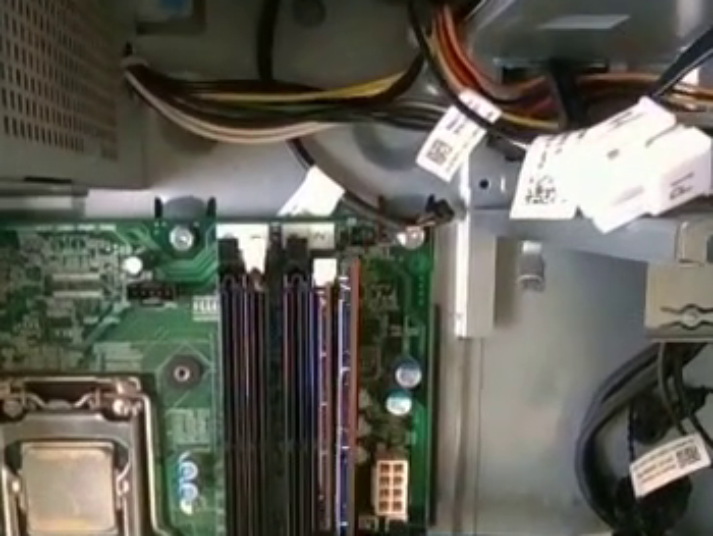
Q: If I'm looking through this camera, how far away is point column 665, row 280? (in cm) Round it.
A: 22
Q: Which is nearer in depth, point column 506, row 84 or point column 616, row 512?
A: point column 506, row 84
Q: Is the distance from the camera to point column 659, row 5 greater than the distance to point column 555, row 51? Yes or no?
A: no
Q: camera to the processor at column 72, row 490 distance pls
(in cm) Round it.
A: 25
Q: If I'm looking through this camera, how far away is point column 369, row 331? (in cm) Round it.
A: 26
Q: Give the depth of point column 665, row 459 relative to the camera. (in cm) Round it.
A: 25
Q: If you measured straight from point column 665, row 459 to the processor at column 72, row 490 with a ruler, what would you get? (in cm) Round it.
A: 19
